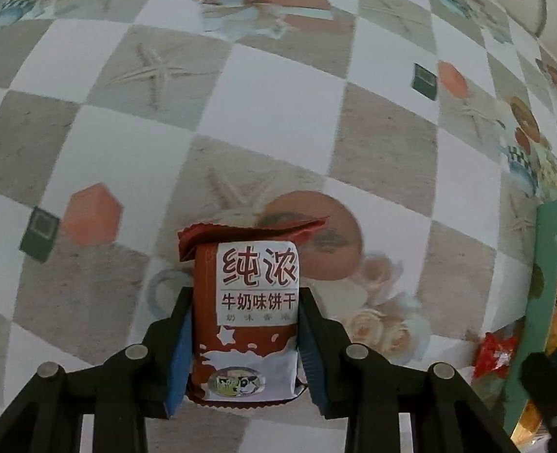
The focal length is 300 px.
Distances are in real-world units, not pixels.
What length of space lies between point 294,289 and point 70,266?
0.334ft

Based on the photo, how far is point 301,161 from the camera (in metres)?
0.141

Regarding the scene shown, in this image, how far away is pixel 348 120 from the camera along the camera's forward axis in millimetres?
149

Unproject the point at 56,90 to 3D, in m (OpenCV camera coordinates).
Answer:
(-0.121, -0.076, 0.120)

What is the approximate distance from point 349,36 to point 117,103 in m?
0.144

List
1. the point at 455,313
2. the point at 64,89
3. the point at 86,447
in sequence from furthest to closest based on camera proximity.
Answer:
the point at 455,313, the point at 64,89, the point at 86,447

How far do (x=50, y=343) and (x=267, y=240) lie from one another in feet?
0.386

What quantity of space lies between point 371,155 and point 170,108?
0.105 metres

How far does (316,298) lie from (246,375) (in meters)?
0.050

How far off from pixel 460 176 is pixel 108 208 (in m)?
0.198

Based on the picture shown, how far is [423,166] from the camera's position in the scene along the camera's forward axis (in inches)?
6.11

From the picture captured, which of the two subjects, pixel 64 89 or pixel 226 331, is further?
pixel 64 89

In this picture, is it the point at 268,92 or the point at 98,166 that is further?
the point at 268,92

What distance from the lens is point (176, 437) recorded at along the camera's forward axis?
11.3 cm

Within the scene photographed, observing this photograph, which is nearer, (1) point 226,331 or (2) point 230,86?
(1) point 226,331

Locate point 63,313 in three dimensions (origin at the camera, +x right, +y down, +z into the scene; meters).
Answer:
(-0.100, 0.043, 0.110)

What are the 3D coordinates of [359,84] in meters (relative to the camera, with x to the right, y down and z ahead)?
(0.048, -0.080, 0.154)

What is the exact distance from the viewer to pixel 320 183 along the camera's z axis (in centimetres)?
14.2

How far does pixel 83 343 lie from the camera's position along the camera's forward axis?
111mm

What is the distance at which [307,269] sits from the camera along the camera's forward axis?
5.33 inches

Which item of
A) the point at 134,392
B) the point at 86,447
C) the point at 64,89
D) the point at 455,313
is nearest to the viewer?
the point at 134,392

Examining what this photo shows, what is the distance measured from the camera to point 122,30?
0.430ft

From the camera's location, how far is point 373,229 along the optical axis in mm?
144
